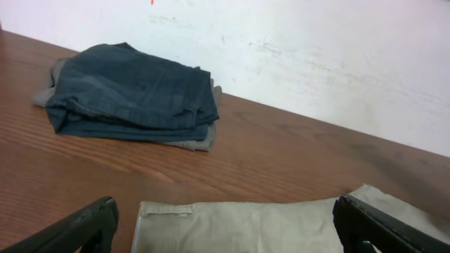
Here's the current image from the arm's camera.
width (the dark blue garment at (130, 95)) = 10.0 inches
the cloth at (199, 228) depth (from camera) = 10.5 inches
